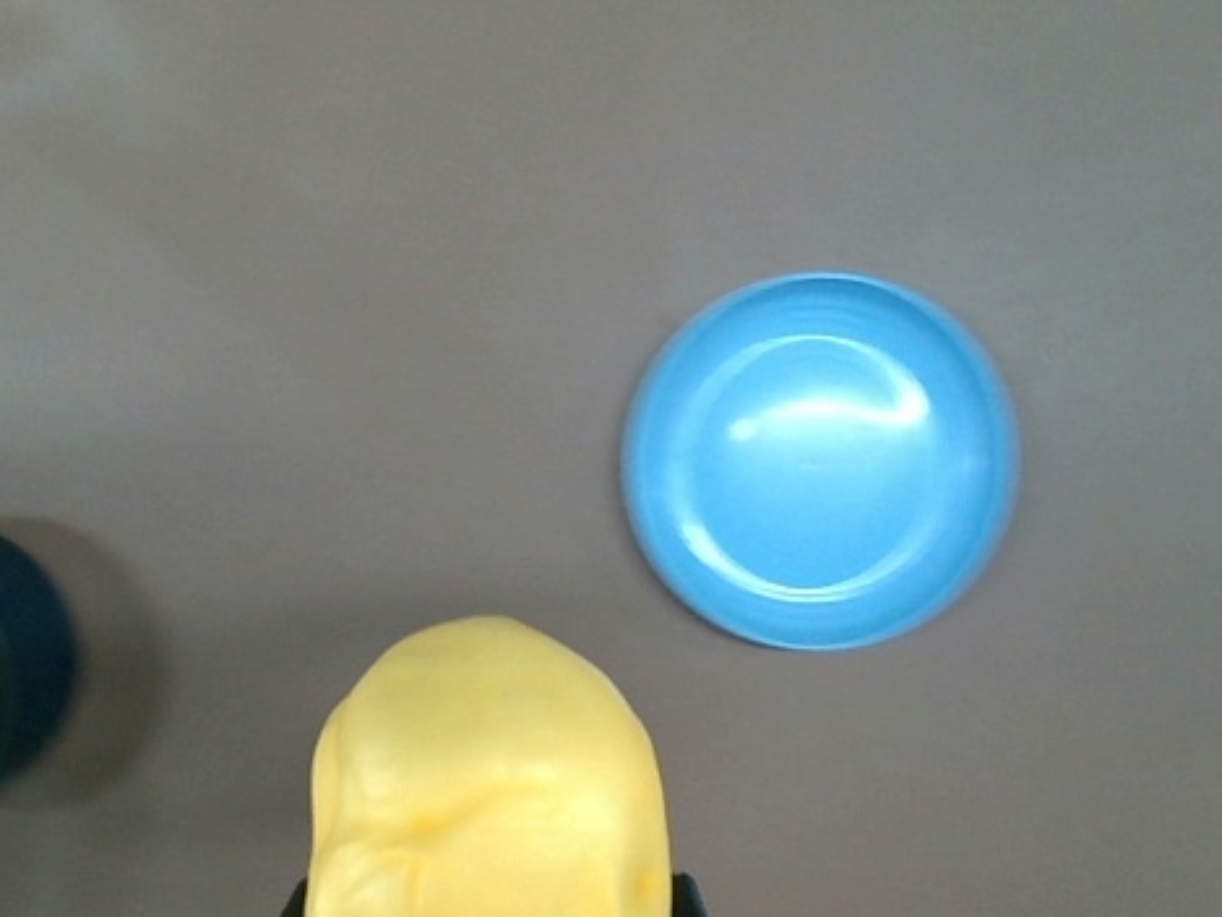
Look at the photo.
**Question:** Determine whether the plate is wider than 10 centimeters. (Y/N)
**Answer:** Y

